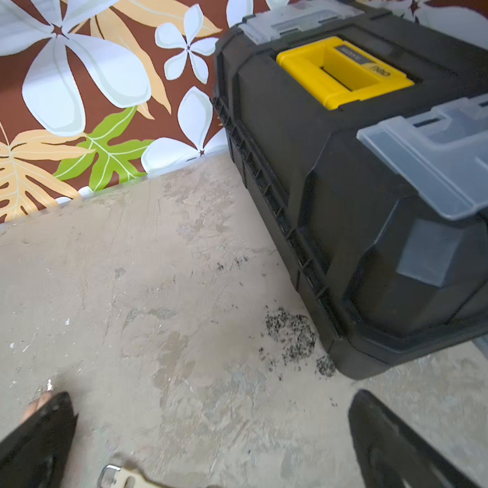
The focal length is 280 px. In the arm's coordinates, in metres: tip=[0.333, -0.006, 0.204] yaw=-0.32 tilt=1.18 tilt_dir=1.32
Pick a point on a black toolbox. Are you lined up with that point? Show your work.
Black toolbox: at (342, 211)
Spot straight below the gripper: (250, 467)
Error right in the image ≈ 0.080 m
Error up in the image ≈ 0.111 m
Image right, in the arm's axes = (cos(yaw), sin(yaw)) = (cos(-0.32), sin(-0.32)) = (0.949, -0.315)
Image up, in the arm's axes = (-sin(yaw), cos(yaw)) = (0.315, 0.949)
Move = error right × image right + error up × image up = 0.080 × (0.949, -0.315) + 0.111 × (0.315, 0.949) = (0.111, 0.080) m
New position = tip + move = (0.333, -0.006) + (0.111, 0.080) = (0.444, 0.074) m
Distance to move = √(0.111² + 0.080²) = 0.137 m
Lined up (within 0.02 m)? 0.137 ≥ 0.02, so no
